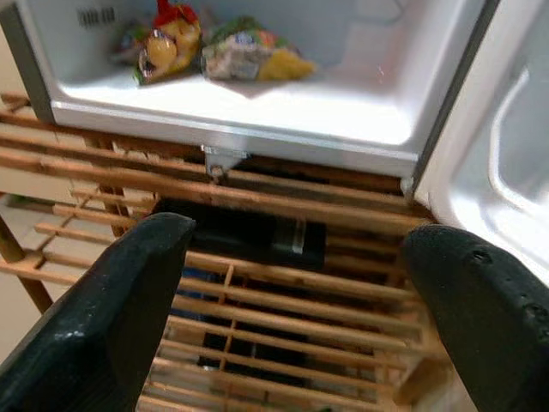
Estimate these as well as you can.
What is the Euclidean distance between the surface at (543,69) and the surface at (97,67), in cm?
40.7 centimetres.

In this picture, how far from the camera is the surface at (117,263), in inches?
2.6 inches.

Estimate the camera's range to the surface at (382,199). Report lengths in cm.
32.0 centimetres.

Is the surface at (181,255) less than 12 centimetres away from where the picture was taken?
Yes.

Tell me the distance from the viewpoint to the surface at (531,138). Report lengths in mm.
186 millimetres.

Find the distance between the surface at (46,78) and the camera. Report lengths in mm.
345 millimetres.

